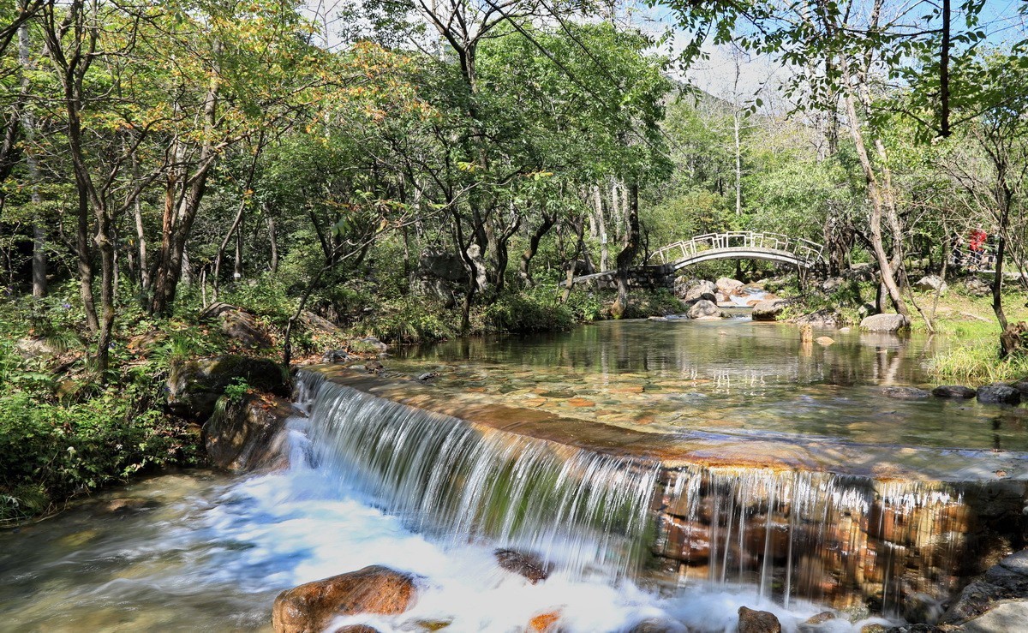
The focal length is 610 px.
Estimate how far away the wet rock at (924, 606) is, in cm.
419.5
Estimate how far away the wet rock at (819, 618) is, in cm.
430.9
